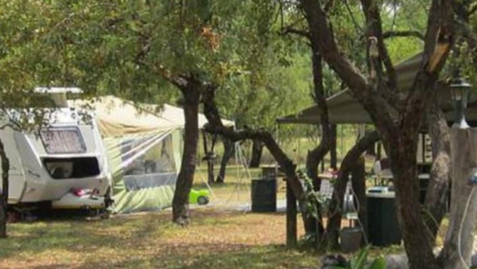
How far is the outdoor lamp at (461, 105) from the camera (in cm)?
621.9
